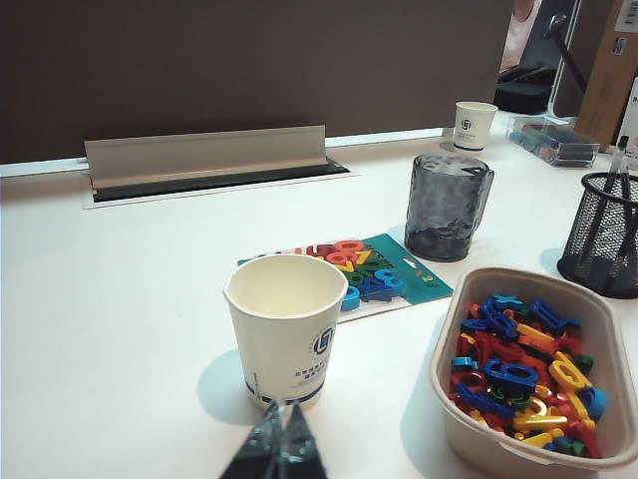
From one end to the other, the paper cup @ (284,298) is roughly 94 millimetres.
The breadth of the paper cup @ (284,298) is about 59 millimetres.
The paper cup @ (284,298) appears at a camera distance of 311 millimetres.
